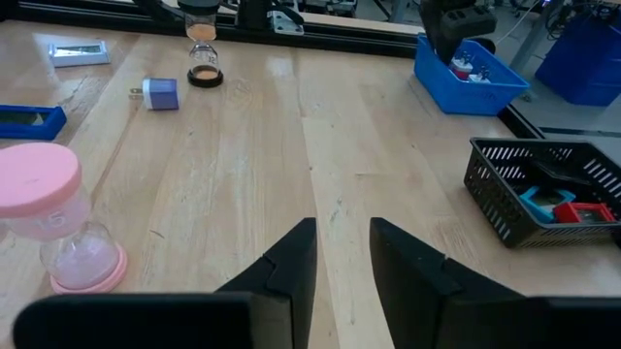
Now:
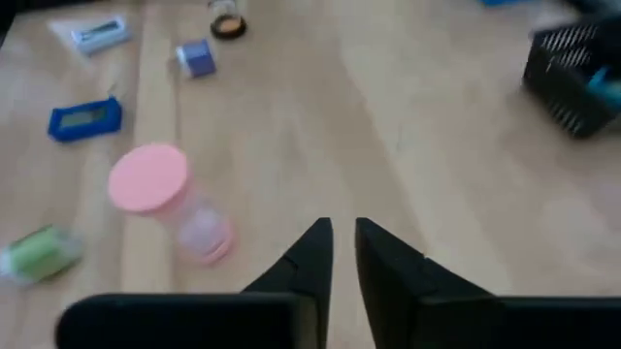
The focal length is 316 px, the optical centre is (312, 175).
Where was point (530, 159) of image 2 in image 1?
[459, 258]
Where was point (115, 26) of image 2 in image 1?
[97, 50]
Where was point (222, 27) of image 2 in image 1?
[199, 74]
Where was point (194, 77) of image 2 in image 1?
[154, 109]
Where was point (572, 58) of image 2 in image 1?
[508, 172]
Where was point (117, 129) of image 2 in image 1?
[51, 139]
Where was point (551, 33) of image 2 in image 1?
[490, 145]
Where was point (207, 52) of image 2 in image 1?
[173, 91]
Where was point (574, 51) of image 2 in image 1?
[510, 168]
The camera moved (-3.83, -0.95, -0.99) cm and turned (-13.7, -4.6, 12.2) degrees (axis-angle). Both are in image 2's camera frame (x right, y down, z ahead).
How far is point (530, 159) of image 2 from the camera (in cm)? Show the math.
In image 1: (459, 258)
Lens distortion: small
Without the rotation = (459, 258) rotated by (13.7, 4.6, -12.2) degrees = (494, 147)
Disparity in x = 494 - 530 = -36 px
Pixels from centre = 494 - 312 = 182 px
Depth = (focal length · move right - pixels from centre · move ahead) / disparity = (316 · (-3.83) - 182 · (-0.99)) / (-36) = (-1210.28 - (-180.18)) / (-36) = -1030.1 / (-36) = 28.6 cm
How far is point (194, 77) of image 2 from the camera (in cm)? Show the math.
In image 1: (154, 109)
Lens distortion: small
Without the rotation = (154, 109) rotated by (13.7, 4.6, -12.2) degrees = (156, 64)
Disparity in x = 156 - 194 = -38 px
Pixels from centre = 156 - 312 = -156 px
Depth = (focal length · move right - pixels from centre · move ahead) / disparity = (316 · (-3.83) - (-156) · (-0.99)) / (-38) = (-1210.28 - 154.44) / (-38) = -1364.72 / (-38) = 35.9 cm
